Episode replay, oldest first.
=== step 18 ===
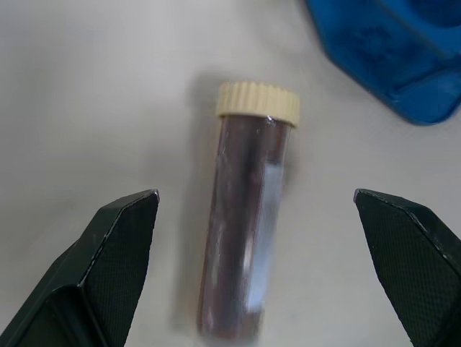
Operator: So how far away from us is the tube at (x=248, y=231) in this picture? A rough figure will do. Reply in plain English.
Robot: Depth: 113 millimetres.
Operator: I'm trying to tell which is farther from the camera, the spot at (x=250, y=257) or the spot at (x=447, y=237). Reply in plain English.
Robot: The spot at (x=250, y=257) is farther.
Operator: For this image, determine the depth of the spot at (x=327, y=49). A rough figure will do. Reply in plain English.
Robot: Close to 133 millimetres.
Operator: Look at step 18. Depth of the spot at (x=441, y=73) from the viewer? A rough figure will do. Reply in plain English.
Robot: I'd say 121 millimetres.
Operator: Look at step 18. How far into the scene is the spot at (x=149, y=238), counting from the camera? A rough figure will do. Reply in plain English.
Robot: 91 millimetres, roughly.
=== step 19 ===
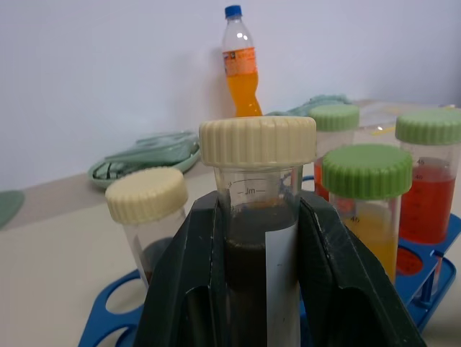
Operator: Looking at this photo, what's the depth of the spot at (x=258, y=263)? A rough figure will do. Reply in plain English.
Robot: 77 millimetres.
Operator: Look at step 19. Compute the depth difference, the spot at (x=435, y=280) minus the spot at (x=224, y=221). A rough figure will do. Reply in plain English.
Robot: Around 83 millimetres deeper.
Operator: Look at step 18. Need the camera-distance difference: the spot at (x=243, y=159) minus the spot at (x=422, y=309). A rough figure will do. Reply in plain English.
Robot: Roughly 47 millimetres farther from the camera.
